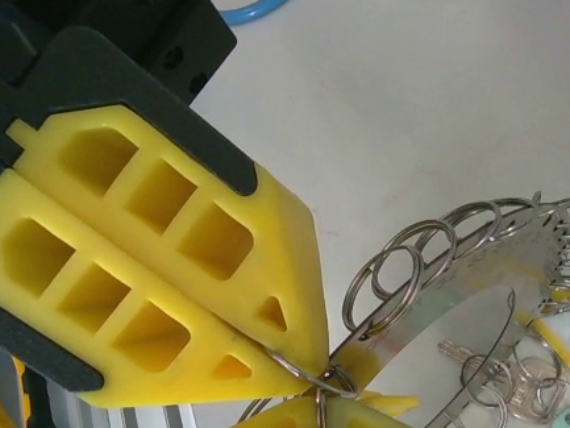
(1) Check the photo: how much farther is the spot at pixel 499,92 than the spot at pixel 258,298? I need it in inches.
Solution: Around 6.4 inches, I think.
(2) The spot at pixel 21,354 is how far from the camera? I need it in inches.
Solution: 3.6 inches, roughly.
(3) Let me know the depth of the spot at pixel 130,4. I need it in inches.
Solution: The spot at pixel 130,4 sits about 4.7 inches away.
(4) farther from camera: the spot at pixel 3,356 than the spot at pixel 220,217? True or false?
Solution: True
